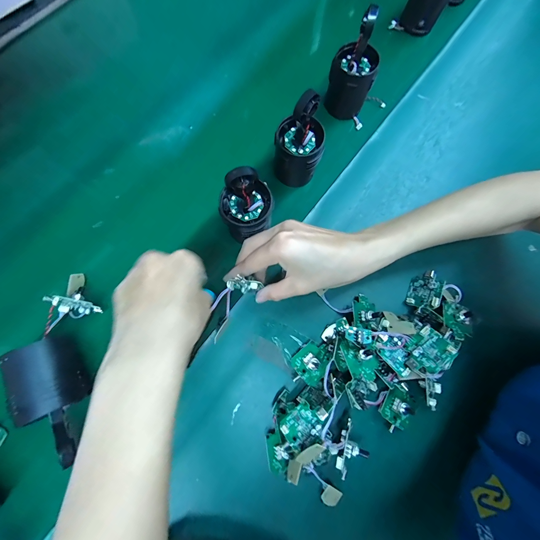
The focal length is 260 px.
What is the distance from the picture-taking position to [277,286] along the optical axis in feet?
0.831

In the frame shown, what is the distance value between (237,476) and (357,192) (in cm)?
36.7

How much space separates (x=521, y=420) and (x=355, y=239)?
209mm

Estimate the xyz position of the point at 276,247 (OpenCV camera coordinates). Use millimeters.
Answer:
(5, -19, 225)

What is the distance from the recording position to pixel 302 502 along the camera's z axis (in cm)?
27.4

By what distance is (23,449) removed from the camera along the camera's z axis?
0.942 feet

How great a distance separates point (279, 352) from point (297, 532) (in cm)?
17.2

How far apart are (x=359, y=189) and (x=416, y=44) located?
30.9 centimetres

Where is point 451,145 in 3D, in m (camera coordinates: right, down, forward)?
(0.255, -0.174, 0.369)

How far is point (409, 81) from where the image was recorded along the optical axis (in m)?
0.461

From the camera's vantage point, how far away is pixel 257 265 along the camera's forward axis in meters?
0.240

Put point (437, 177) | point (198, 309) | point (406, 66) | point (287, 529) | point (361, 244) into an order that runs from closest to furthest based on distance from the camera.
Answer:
point (198, 309), point (361, 244), point (287, 529), point (437, 177), point (406, 66)

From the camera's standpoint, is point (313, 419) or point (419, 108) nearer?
point (313, 419)

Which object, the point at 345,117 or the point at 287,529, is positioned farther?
the point at 345,117

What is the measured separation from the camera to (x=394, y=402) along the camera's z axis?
275 mm

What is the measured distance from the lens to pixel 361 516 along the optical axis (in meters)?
0.260

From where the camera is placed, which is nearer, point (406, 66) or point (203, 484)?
point (203, 484)

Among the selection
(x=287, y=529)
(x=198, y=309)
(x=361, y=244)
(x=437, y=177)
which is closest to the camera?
(x=198, y=309)

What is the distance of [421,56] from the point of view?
0.444 metres

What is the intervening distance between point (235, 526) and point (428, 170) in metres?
0.467

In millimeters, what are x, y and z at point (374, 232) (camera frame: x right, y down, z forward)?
(95, -35, 239)

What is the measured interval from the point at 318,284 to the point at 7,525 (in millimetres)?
368

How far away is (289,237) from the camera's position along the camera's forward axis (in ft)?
0.727
